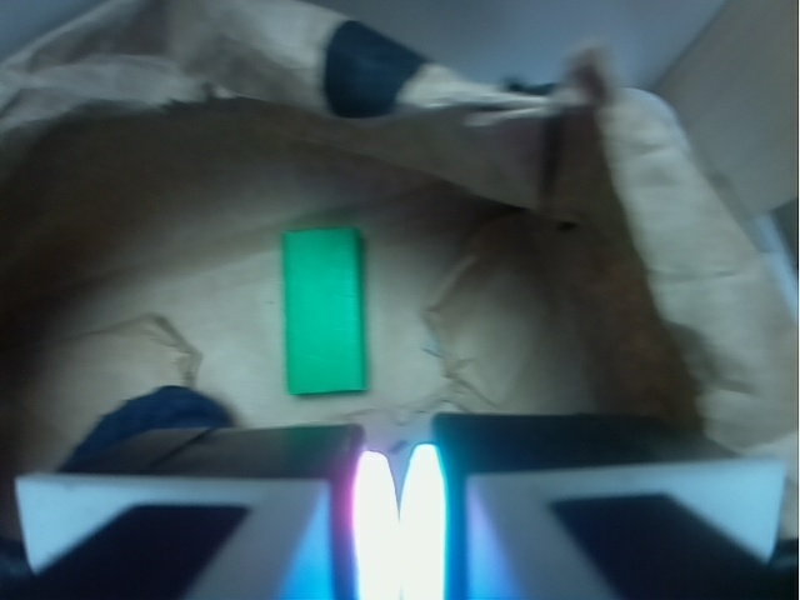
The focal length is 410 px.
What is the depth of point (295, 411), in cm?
16.7
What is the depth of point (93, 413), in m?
0.16
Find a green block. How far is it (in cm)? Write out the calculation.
Location: (326, 355)
Edge pixels: (320, 230), (327, 391)
Size in pixels = sqrt((327 - 320)^2 + (391 - 230)^2) = 161 px
Real size ≈ 6.5 cm
Depth = focal length * real size / size in pixels = 410 * 6.5 / 161 = 16.6 cm
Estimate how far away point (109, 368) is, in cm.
16.4
